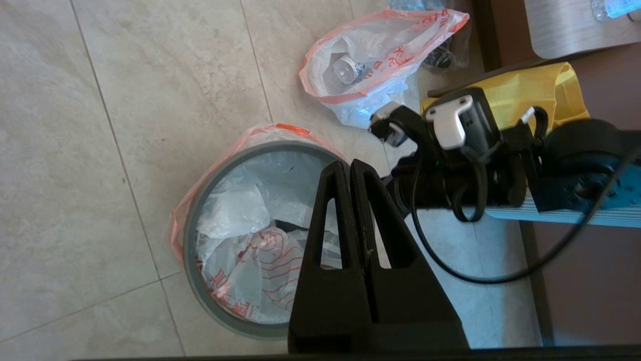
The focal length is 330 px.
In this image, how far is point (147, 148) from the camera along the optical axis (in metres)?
0.613

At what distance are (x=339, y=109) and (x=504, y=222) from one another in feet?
2.642

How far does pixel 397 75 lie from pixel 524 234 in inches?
35.52

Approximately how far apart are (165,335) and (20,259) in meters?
0.264

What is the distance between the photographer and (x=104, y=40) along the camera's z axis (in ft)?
1.934

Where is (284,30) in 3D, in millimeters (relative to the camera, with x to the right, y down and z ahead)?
(-86, -368, 768)

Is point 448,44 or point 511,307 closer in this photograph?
point 448,44

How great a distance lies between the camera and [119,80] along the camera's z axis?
1.959 ft

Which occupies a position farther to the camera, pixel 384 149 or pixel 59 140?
pixel 384 149

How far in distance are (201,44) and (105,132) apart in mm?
259

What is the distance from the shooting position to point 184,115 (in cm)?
64.8

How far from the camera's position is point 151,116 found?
0.620 meters

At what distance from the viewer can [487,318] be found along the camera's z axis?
3.541ft

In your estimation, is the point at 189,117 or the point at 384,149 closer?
the point at 189,117

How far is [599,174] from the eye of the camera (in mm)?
248

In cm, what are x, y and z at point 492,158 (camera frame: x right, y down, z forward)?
(14.8, -2.4, 27.8)

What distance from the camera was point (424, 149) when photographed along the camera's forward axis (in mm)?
320
